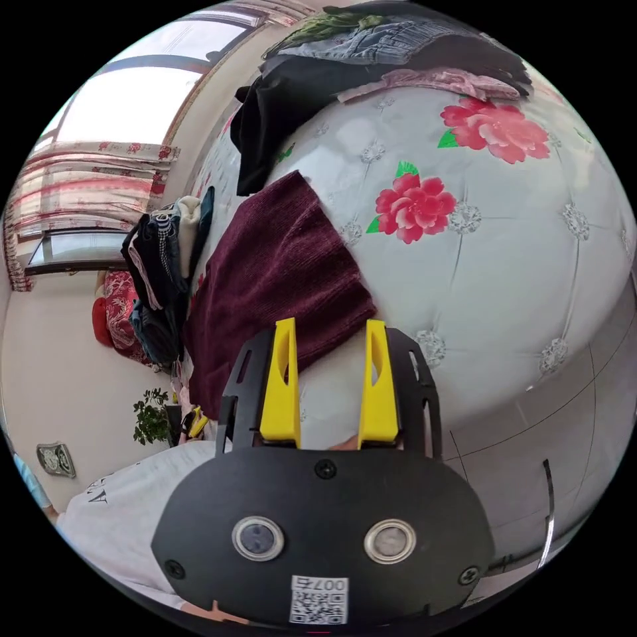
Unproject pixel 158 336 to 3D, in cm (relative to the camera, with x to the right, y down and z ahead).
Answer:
(-100.9, 7.4, 89.9)

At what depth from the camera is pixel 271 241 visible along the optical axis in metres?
0.306

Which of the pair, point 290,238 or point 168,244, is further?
point 168,244

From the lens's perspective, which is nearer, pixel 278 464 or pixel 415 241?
pixel 278 464

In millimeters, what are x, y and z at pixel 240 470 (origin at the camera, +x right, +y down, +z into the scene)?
(-24, 44, 43)

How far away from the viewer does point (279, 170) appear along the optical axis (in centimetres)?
34.0

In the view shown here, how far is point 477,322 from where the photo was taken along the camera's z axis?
142 mm

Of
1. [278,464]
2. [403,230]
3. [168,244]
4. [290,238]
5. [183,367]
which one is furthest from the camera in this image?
[183,367]

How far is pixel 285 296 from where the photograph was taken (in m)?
0.272

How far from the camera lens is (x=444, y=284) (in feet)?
0.534

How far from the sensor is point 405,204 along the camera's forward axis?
0.593 ft

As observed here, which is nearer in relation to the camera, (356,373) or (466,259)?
(466,259)

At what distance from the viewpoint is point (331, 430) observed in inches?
10.04

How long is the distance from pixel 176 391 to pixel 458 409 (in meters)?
2.012

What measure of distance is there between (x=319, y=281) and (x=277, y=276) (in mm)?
69

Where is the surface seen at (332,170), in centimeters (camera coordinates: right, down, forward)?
(1.9, -25.4, 24.5)

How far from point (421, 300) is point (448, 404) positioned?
116 mm

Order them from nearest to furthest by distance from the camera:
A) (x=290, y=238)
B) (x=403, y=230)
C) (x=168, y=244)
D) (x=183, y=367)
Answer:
(x=403, y=230) → (x=290, y=238) → (x=168, y=244) → (x=183, y=367)

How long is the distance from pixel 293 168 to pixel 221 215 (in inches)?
16.32

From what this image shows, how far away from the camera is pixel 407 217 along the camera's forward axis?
18.2 cm

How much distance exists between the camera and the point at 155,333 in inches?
34.31

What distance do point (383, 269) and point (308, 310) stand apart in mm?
108

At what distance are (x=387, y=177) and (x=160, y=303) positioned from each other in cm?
111.1
